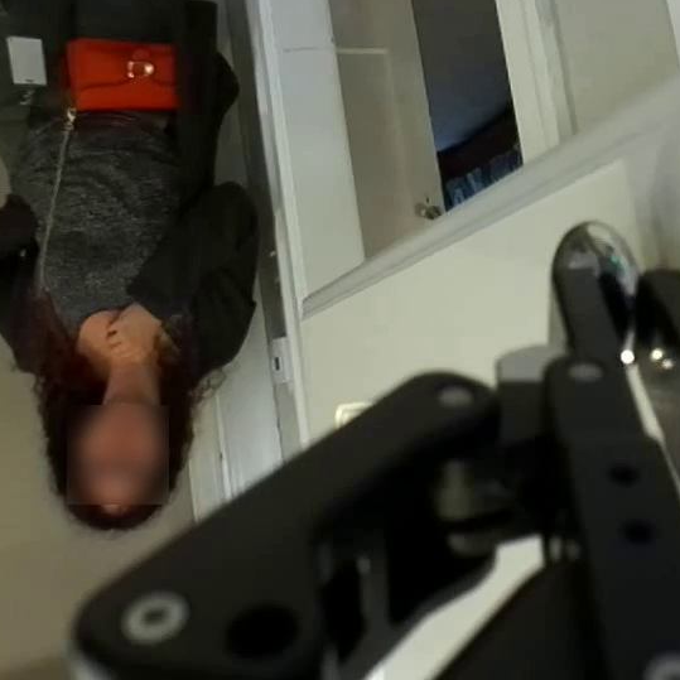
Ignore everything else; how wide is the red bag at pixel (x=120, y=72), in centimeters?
Approximately 11.8 cm.
